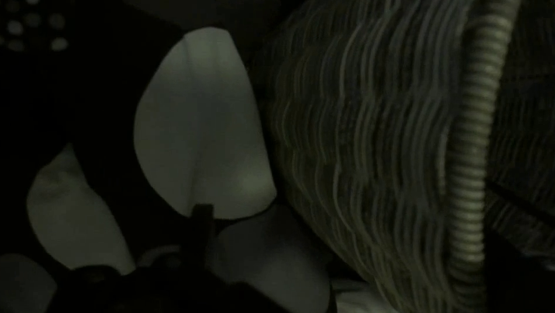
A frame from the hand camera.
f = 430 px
checking depth order, the point at (x=167, y=191) or the point at (x=299, y=252) nearer the camera?

the point at (x=167, y=191)

Depth to the point at (x=71, y=240), please. Give it in centimeters.

approx. 25.5 cm

Which one is closer to the lens, the point at (x=58, y=25) or the point at (x=262, y=173), in this image?

the point at (x=58, y=25)

